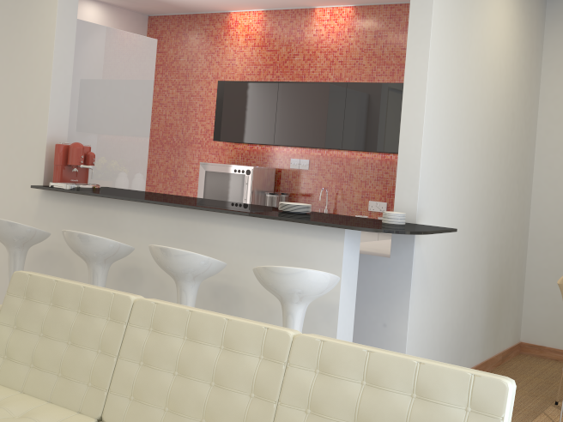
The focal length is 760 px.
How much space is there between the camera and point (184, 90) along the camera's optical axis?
8969 millimetres

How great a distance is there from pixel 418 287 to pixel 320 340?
7.29 feet

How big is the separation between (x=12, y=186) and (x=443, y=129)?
3251 mm

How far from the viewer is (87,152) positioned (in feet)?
18.5

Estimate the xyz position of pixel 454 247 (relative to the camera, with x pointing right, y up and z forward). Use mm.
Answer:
(1193, -250, 5239)

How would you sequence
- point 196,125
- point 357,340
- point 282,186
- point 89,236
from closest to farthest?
point 89,236, point 357,340, point 282,186, point 196,125

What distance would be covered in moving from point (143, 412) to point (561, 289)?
310 cm

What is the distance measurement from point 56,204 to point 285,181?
3.12 metres

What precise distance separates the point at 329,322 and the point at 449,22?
207 centimetres

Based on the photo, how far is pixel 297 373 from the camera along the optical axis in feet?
8.83

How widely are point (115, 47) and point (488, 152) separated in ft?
10.3

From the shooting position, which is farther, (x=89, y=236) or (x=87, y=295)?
(x=89, y=236)

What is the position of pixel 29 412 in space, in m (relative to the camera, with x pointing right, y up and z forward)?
(-1.01, -0.81, 3.16)

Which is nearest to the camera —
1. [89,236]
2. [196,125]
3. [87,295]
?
[87,295]

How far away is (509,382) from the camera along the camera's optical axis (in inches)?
91.3

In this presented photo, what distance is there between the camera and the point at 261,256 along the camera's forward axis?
455 centimetres

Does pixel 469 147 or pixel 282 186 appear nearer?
pixel 469 147

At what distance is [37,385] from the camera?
3.32 m

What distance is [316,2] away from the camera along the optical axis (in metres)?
7.70

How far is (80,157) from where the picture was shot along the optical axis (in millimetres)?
5427

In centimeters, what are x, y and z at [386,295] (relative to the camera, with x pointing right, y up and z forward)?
(66, -53, 478)

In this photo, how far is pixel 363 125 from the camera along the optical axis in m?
7.25

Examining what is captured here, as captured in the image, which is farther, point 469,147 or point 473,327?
point 473,327
